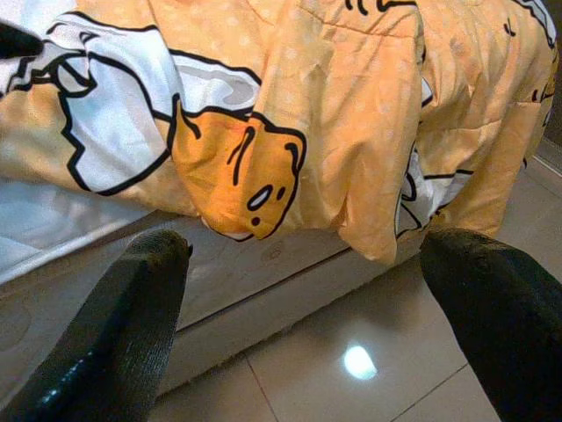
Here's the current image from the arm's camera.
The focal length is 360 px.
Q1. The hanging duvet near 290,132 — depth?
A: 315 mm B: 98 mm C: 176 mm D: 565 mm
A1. A: 315 mm

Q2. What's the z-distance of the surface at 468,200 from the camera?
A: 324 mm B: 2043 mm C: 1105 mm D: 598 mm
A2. D: 598 mm

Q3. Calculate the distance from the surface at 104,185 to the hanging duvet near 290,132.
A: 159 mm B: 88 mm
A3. A: 159 mm

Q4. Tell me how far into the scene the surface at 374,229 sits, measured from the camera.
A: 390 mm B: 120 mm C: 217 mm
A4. A: 390 mm

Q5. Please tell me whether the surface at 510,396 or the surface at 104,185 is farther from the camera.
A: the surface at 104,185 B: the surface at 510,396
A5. A: the surface at 104,185

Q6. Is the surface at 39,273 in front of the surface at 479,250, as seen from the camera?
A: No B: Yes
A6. A: No

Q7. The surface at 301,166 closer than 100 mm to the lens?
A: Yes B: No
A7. B: No

